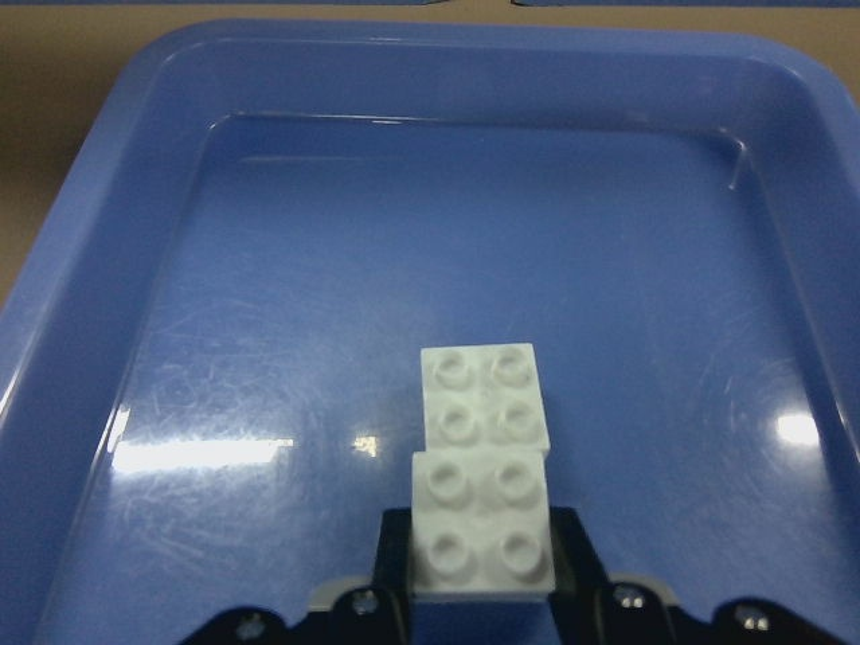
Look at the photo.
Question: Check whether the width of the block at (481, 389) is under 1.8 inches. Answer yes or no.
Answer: yes

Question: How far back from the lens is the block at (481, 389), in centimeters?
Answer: 16.8 centimeters

